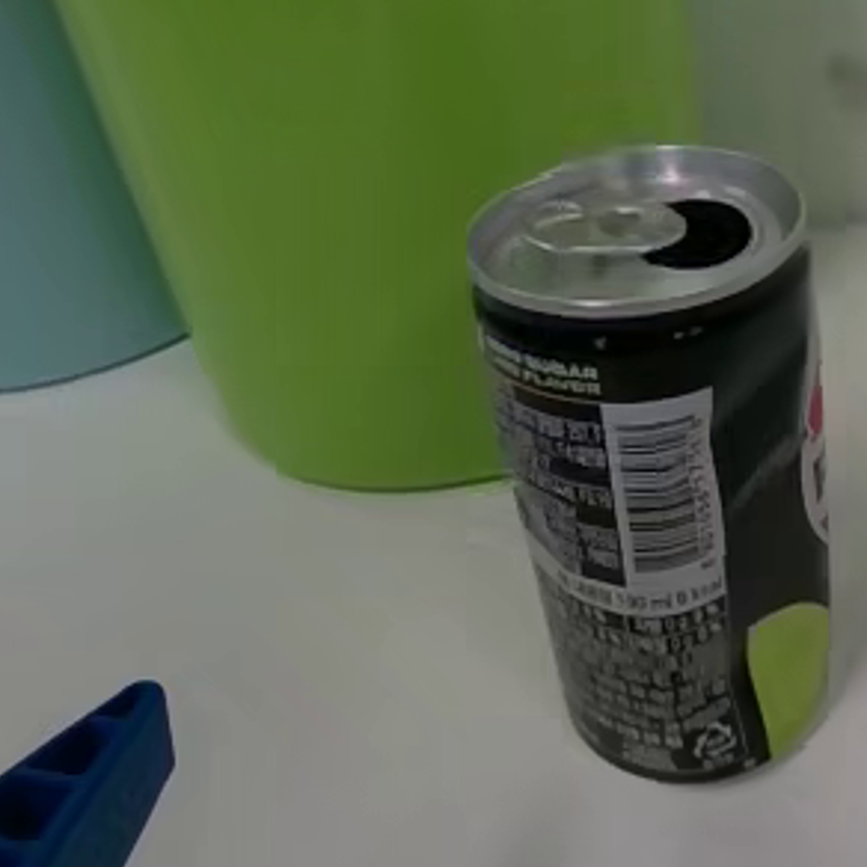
the can maximum length = 111 mm
the can physical width = 51 mm
camera-to-can distance = 160 mm
real distance the light blue bin located at 13,230 to the can located at 654,369 = 260 mm
